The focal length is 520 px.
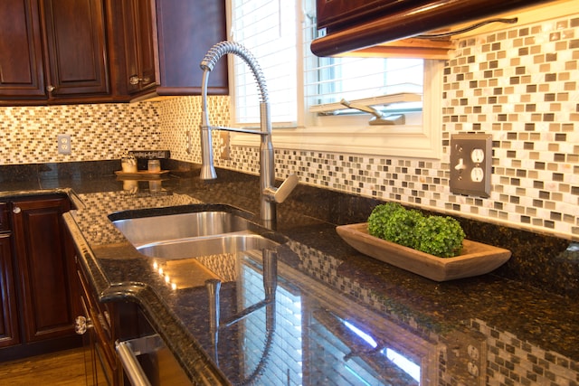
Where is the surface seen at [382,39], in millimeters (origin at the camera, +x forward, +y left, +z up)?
(786, -141, 235)

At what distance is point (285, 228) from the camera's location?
1.59 m

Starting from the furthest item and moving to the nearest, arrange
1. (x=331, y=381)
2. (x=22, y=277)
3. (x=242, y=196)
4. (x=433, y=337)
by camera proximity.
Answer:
(x=22, y=277) > (x=242, y=196) > (x=433, y=337) > (x=331, y=381)

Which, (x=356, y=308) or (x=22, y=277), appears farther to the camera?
(x=22, y=277)

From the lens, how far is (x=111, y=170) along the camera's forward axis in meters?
3.55

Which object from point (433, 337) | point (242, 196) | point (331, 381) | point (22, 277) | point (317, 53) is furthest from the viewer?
point (22, 277)

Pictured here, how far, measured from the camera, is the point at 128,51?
2.76 metres

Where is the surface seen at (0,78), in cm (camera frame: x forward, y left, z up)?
(295, 165, 66)

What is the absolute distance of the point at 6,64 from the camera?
296 cm

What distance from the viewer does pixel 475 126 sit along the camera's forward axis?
1.09m

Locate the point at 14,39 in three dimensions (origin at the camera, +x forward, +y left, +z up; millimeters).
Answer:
(2967, 1582, 886)

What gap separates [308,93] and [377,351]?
1295 millimetres

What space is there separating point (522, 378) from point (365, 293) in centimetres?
36

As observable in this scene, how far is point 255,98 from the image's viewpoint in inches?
94.5

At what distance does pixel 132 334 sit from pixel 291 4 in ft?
4.47

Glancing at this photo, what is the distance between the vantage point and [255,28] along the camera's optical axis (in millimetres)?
2316

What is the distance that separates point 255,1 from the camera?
226 centimetres

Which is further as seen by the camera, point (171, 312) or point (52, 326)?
point (52, 326)

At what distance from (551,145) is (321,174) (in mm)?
863

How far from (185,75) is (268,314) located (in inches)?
69.8

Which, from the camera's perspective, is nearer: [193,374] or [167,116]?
[193,374]

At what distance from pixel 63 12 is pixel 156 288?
103 inches

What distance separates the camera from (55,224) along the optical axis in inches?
110
